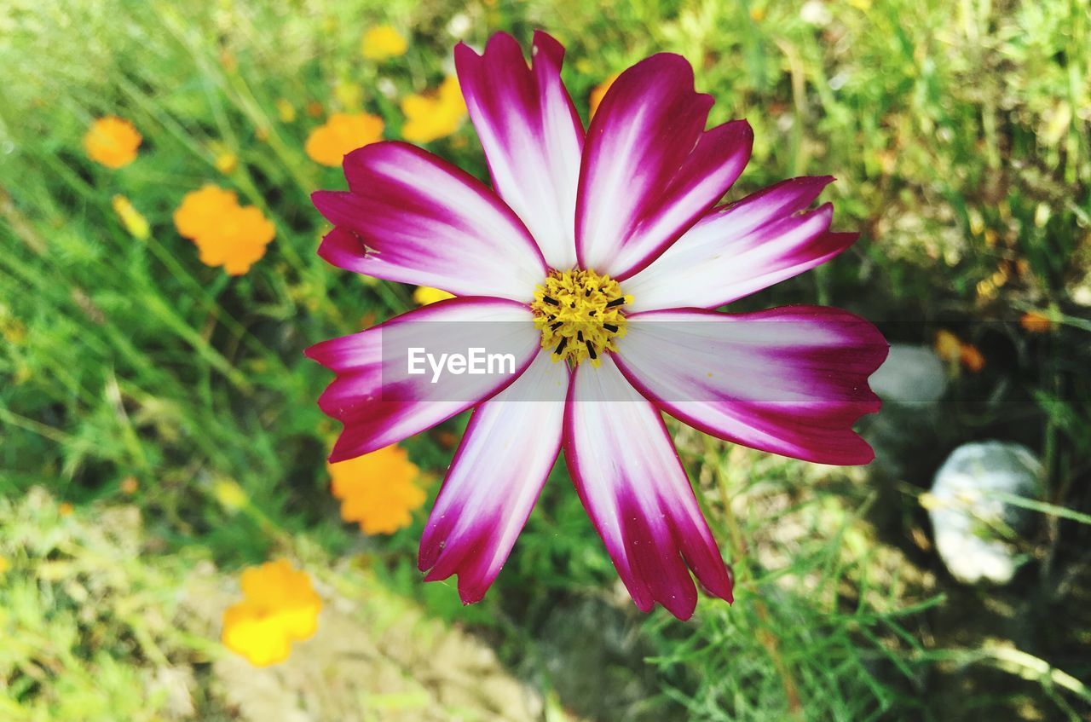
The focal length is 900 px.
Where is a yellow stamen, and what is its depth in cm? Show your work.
Location: (580, 314)
Edge pixels: (556, 270), (601, 362)
Apparent size = √((601 - 556)² + (362 - 270)²) = 102 px
Physical size ≈ 1.4 cm
Distance from the camera = focal length · physical size / apparent size = 900 · 1.4 / 102 = 12.4 cm
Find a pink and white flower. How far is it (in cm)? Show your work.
Location: (591, 315)
Edge pixels: (369, 145), (853, 464)
Apparent size = √((853 - 369)² + (464 - 145)²) = 580 px
Physical size ≈ 7.4 cm
Distance from the camera = focal length · physical size / apparent size = 900 · 7.4 / 580 = 11.5 cm
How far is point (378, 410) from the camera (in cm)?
11.2
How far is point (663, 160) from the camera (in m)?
0.113
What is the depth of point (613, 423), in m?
0.118
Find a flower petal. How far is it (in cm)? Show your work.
Location: (760, 375)
Edge pixels: (619, 349), (879, 399)
Apparent size = √((879 - 619)² + (399 - 349)²) = 265 px
Physical size ≈ 3.3 cm
Distance from the camera = focal length · physical size / apparent size = 900 · 3.3 / 265 = 11.2 cm
